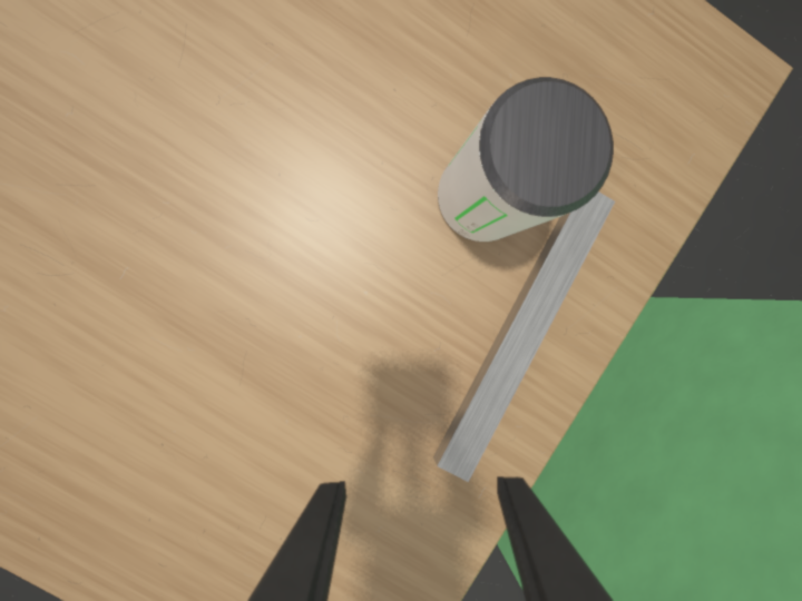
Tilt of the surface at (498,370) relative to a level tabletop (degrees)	0
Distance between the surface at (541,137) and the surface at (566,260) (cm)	13.1
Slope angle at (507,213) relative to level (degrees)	90
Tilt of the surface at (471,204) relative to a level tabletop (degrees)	90
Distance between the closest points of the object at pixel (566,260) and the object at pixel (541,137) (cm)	2.5
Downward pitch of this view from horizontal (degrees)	85
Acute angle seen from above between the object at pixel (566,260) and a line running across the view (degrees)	62
